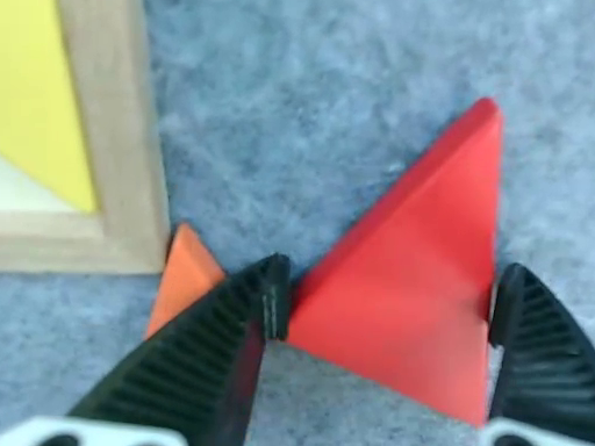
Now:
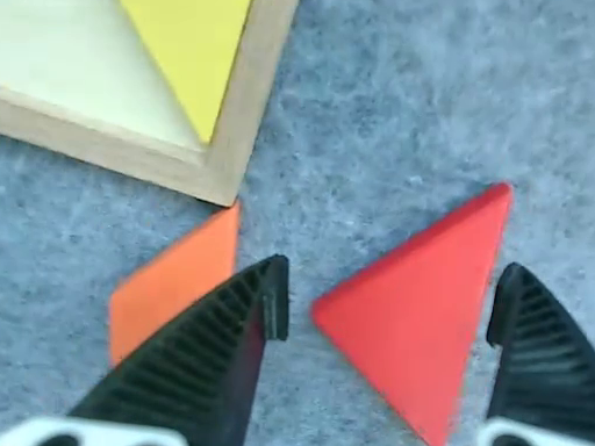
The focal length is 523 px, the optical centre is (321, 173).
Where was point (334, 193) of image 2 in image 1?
[293, 209]
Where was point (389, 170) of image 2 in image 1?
[357, 167]
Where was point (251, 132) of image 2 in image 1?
[146, 181]
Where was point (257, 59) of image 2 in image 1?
[107, 84]
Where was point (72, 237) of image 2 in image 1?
[1, 338]
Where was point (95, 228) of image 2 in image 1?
[22, 322]
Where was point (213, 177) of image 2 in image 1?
[122, 246]
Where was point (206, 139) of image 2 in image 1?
[91, 209]
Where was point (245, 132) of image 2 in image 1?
[138, 183]
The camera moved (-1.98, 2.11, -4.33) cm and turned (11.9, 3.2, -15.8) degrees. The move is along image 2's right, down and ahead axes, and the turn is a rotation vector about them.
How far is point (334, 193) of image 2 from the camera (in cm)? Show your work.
Same point in image 1: (293, 209)
Lens distortion: small
Corrected for the turn = (293, 209) rotated by (-11.9, -3.2, 15.8) degrees = (238, 307)
Disparity in y = 307 - 193 = 114 px
Pixels from centre = 307 - 173 = 134 px
Depth = (focal length * move down - pixels from centre * move ahead) / disparity = (523 * 2.11 - 134 * (-4.33)) / 114 = (1103.53 - (-580.22)) / 114 = 1683.75 / 114 = 14.8 cm
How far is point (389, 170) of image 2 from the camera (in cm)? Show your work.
Same point in image 1: (357, 167)
Lens distortion: small
Corrected for the turn = (357, 167) rotated by (-11.9, -3.2, 15.8) degrees = (314, 282)
Disparity in y = 282 - 170 = 112 px
Pixels from centre = 282 - 173 = 109 px
Depth = (focal length * move down - pixels from centre * move ahead) / disparity = (523 * 2.11 - 109 * (-4.33)) / 112 = (1103.53 - (-471.97)) / 112 = 1575.5 / 112 = 14.1 cm
